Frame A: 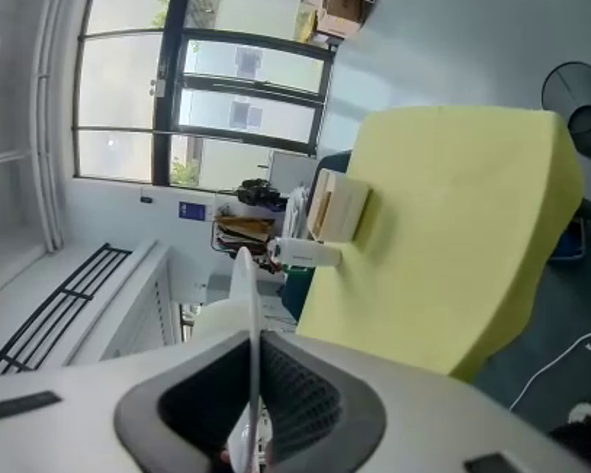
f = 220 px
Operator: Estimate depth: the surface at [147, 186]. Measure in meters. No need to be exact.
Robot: 3.2 m.
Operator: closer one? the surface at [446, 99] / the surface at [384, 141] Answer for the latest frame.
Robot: The surface at [384, 141].
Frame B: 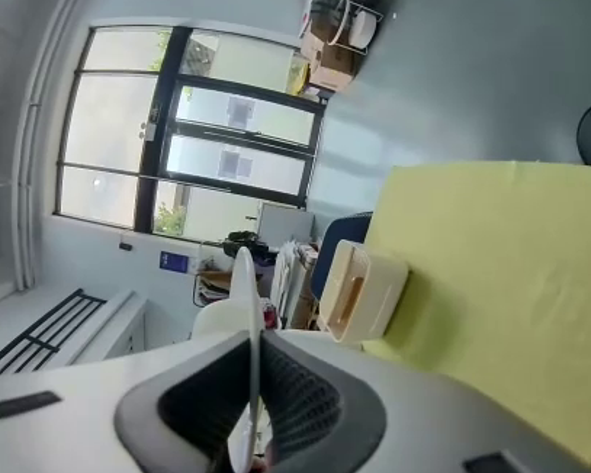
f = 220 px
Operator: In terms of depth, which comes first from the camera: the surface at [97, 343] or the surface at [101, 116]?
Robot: The surface at [97, 343].
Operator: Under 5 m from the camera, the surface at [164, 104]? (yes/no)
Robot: Yes.
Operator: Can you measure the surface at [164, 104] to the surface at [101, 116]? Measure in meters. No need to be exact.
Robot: 1.2 m.
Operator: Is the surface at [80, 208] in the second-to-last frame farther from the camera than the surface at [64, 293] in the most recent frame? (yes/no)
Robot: Yes.
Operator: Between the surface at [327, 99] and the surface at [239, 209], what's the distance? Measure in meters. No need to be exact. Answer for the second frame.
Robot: 2.3 m.
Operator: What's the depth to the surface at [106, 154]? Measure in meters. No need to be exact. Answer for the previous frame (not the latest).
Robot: 2.9 m.
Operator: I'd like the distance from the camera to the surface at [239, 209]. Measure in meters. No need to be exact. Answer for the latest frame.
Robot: 3.4 m.
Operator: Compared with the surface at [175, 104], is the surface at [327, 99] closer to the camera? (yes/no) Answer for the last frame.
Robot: No.
